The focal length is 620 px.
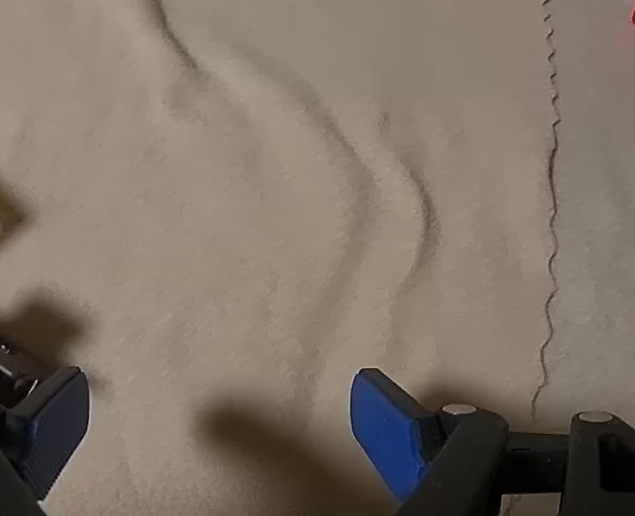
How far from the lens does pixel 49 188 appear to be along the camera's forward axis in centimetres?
24.6

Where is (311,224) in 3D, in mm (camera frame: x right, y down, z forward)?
(-2, -12, 225)

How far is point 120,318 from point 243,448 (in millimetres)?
65

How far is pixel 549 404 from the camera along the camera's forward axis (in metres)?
0.185

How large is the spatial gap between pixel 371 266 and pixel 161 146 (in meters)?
0.103

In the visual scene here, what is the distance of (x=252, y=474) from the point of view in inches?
7.03

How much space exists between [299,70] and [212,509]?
0.188m

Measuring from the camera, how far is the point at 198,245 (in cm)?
22.4

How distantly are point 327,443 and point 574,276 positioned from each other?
104mm

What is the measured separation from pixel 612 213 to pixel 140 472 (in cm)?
19.4

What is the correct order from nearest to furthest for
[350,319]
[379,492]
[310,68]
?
[379,492] < [350,319] < [310,68]

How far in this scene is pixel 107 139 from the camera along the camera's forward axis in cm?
25.7

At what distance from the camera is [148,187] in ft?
0.789

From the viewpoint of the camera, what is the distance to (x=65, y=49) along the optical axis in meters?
0.302

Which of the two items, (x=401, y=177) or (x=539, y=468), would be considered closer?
(x=539, y=468)

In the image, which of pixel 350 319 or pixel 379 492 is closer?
pixel 379 492

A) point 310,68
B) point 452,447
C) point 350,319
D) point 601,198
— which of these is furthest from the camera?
point 310,68

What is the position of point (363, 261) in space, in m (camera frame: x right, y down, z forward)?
(0.016, 0.001, 0.216)

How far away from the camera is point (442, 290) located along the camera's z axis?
0.686 ft

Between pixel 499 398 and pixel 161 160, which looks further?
pixel 161 160

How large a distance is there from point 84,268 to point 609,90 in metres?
0.247

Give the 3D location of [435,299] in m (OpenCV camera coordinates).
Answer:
(0.040, 0.014, 0.207)

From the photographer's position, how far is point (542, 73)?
272mm
